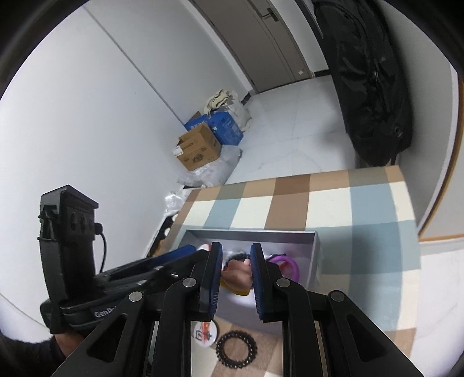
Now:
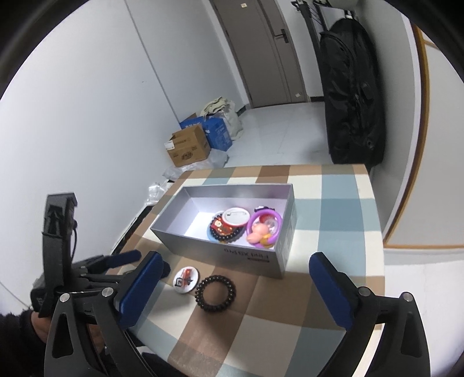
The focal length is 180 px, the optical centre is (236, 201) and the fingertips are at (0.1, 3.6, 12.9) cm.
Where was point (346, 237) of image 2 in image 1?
[381, 280]
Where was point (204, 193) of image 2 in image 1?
[211, 234]
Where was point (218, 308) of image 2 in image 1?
[239, 366]
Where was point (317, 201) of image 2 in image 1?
[347, 229]
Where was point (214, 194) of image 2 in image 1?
[222, 237]
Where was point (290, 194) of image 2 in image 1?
[315, 244]
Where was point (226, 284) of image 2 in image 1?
[245, 341]
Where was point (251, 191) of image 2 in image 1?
[266, 235]
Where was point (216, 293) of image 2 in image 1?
[236, 349]
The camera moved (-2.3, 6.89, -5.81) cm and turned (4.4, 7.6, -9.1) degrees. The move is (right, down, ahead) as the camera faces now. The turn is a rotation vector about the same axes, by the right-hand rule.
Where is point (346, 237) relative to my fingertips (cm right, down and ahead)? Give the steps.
In image 1: (381, 280)
Lens distortion: too large to triangulate
Depth ≈ 19.5 cm
Right of the camera ≈ 14.0 cm
Down from the camera ≈ 4.5 cm
Offset = (right, down, depth) - fingertips = (14.0, 4.5, 19.5) - (0.1, 3.6, 12.9) = (13.9, 0.9, 6.6) cm
Is that point where the fingertips would close? no
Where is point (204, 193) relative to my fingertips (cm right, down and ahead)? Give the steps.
In image 1: (211, 234)
Lens distortion: small
Without the rotation = (211, 234) rotated by (-4.4, -7.6, 9.1) degrees = (179, 243)
Shift in y = 243 - 193 = 50 px
Pixels from centre = 243 - 201 = 42 px
Depth = (focal length * move down - pixels from centre * move ahead) / shift = (180 * 6.89 - 42 * (-5.81)) / 50 = (1240.2 - (-244.02)) / 50 = 1484.22 / 50 = 29.7 cm
Right of the camera ≈ -5.4 cm
Down from the camera ≈ -1.4 cm
Offset = (right, down, depth) - fingertips = (-5.4, -1.4, 29.7) - (0.1, 3.6, 12.9) = (-5.5, -5.0, 16.8) cm
Is that point where the fingertips would close? no
